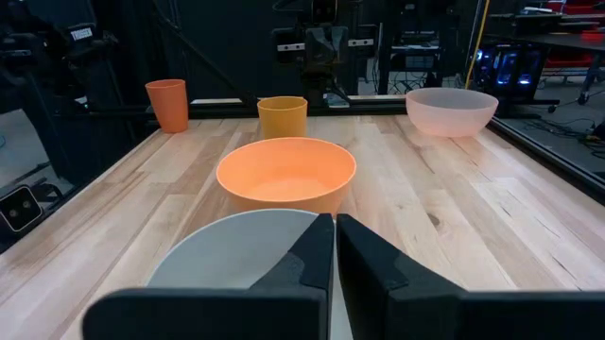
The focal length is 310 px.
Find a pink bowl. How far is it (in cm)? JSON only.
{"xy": [450, 112], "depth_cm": 56.7}
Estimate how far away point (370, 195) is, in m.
0.426
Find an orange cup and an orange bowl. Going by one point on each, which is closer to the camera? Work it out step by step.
Orange cup: at (166, 91), depth ≈ 62.6 cm
Orange bowl: at (290, 173), depth ≈ 45.4 cm
Depths: 45.4 < 62.6
Closer: orange bowl
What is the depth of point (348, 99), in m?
0.764
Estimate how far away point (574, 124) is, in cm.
311.8
